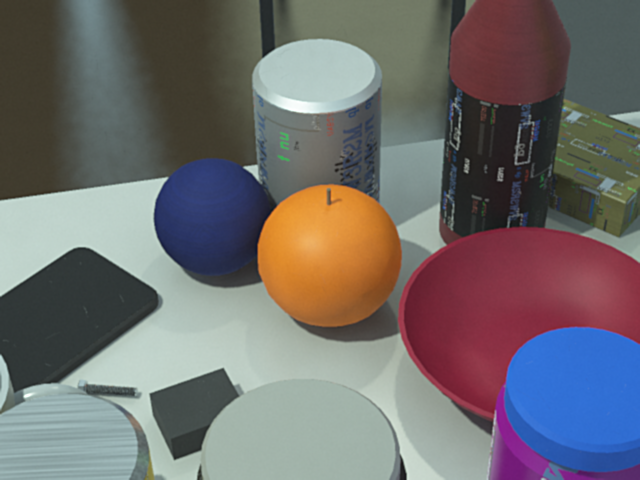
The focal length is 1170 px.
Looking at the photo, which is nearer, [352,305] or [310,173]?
[352,305]

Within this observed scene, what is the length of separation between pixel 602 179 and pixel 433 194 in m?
0.107

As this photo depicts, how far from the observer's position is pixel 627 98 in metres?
2.309

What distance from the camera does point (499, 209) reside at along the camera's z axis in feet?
2.216

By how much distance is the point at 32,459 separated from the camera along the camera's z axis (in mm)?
459

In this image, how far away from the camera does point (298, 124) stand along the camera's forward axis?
0.647 metres

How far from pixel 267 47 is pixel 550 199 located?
1.694 meters

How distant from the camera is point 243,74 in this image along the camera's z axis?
2397 mm

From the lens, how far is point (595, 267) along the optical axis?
0.666m

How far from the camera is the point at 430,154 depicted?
0.787m

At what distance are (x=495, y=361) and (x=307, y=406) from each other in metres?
0.182

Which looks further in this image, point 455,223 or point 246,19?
point 246,19

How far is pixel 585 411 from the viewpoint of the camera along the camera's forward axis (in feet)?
1.408

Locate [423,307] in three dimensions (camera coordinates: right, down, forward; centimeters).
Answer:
(5.7, 3.7, 64.6)

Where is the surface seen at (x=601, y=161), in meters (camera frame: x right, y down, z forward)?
(0.176, -0.049, 0.731)

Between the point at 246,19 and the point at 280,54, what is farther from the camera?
the point at 246,19

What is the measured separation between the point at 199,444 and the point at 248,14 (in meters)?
2.072
